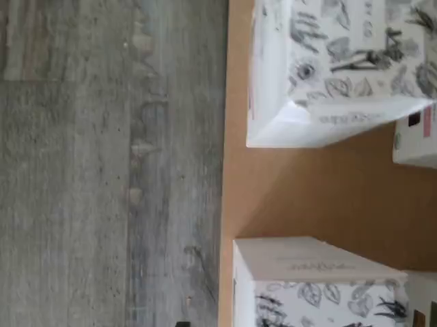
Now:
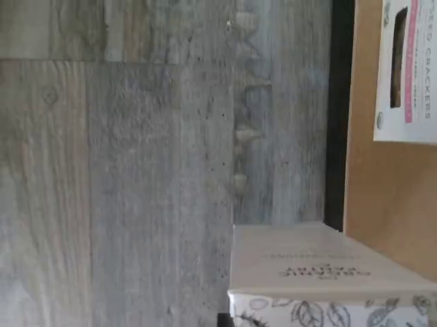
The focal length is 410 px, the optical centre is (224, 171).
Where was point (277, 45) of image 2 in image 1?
[172, 65]
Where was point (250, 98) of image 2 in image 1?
[146, 114]
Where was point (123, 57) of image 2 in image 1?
[21, 76]
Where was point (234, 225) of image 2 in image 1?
[128, 240]
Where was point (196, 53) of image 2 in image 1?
[93, 71]
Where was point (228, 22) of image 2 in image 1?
[125, 44]
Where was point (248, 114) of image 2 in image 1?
[143, 129]
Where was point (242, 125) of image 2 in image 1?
[138, 140]
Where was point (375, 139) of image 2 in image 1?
[247, 143]
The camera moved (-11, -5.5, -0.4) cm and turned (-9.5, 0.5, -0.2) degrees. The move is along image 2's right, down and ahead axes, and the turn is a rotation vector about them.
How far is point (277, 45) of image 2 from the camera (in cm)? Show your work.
In image 1: (172, 65)
Lens distortion: small
Corrected for the turn = (172, 65) rotated by (9.5, -0.5, 0.2) degrees = (166, -12)
Parallax in x = 166 - 277 = -111 px
Pixels from centre = 166 - 224 = -58 px
Depth = (focal length * move right - pixels from centre * move ahead) / parallax = (410 * (-11) - (-58) * (-0.4)) / (-111) = (-4510 - 23.2) / (-111) = -4533.2 / (-111) = 40.8 cm
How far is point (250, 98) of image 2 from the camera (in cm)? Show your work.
In image 1: (146, 114)
Lens distortion: small
Corrected for the turn = (146, 114) rotated by (9.5, -0.5, 0.2) degrees = (140, 42)
Parallax in x = 140 - 250 = -110 px
Pixels from centre = 140 - 224 = -84 px
Depth = (focal length * move right - pixels from centre * move ahead) / parallax = (410 * (-11) - (-84) * (-0.4)) / (-110) = (-4510 - 33.6) / (-110) = -4543.6 / (-110) = 41.3 cm
